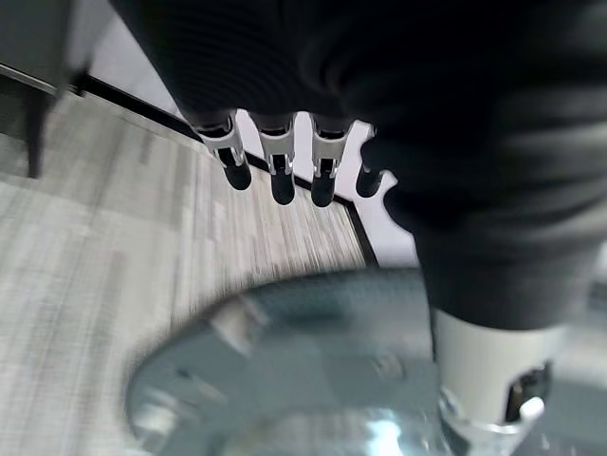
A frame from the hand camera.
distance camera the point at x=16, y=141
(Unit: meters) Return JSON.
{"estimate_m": 0.571}
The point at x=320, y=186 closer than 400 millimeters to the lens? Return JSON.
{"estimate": true}
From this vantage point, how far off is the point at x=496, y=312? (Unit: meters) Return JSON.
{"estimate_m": 0.066}
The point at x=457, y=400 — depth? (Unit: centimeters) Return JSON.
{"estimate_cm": 8.7}
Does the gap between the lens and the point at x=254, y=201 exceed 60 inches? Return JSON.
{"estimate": false}
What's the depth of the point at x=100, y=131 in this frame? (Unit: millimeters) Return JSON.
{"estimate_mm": 721}
